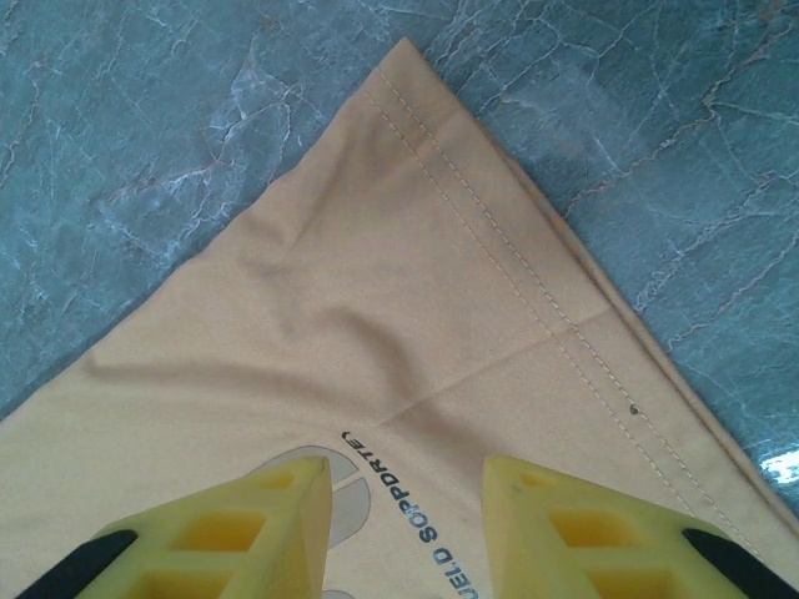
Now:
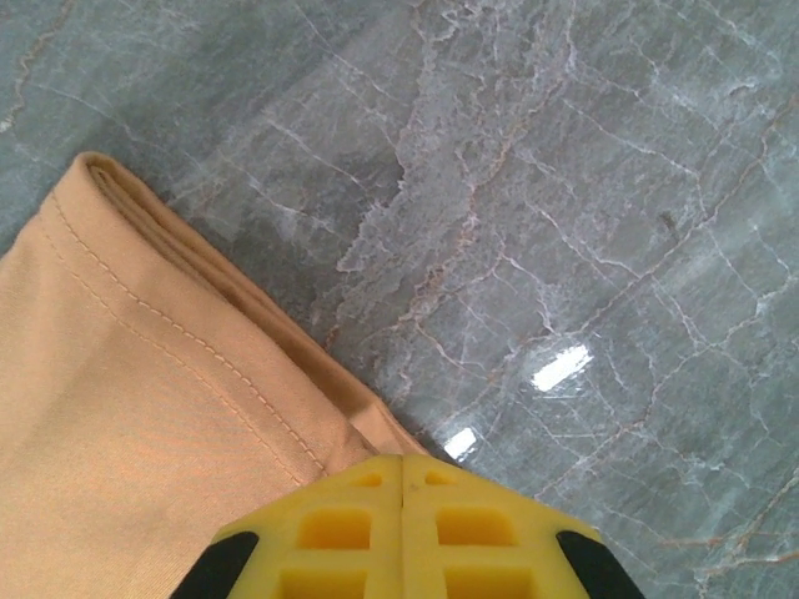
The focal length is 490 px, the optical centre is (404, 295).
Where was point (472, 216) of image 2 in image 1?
out of view
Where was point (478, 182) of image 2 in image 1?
out of view
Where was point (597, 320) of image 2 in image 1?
out of view
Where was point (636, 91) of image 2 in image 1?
out of view
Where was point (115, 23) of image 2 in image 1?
[764, 323]
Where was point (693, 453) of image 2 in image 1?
out of view
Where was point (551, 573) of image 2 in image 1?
on the gripper
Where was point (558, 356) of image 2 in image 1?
out of view
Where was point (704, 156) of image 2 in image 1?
out of view
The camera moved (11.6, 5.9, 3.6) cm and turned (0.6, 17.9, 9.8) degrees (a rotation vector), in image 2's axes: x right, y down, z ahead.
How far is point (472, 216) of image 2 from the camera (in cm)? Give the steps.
In image 1: out of view, so can't triangulate
Depth ~ 12.6 cm
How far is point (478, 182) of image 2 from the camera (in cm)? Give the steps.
In image 1: out of view, so can't triangulate
Depth ~ 12.5 cm
